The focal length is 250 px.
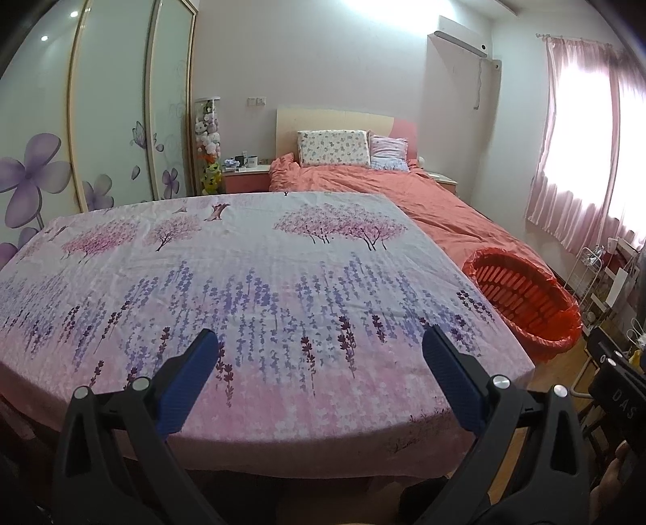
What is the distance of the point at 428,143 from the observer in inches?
95.41

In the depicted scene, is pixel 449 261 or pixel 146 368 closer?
pixel 146 368

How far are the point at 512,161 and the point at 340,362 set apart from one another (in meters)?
3.177

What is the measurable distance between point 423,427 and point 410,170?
2.475 meters

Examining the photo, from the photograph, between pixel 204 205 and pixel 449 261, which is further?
pixel 204 205

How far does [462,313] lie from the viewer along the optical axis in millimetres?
277

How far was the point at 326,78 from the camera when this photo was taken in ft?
6.305

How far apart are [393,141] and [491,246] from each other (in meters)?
1.662

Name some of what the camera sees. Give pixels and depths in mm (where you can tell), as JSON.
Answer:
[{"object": "wardrobe", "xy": [101, 121]}, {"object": "floral cloth", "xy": [242, 282], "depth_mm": 305}]

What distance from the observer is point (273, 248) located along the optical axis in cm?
38.4

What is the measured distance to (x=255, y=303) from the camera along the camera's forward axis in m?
0.276

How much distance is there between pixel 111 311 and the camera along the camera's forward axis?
0.228m

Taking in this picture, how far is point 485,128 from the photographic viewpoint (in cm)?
236.0

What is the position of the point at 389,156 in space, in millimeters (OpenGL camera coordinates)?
(659, 1051, -2213)

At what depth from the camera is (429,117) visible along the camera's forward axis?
2254 mm

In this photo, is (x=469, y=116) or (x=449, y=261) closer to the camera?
(x=449, y=261)

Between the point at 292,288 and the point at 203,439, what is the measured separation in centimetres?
20.3

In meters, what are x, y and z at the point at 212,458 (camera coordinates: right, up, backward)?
(-0.089, -0.159, -0.141)
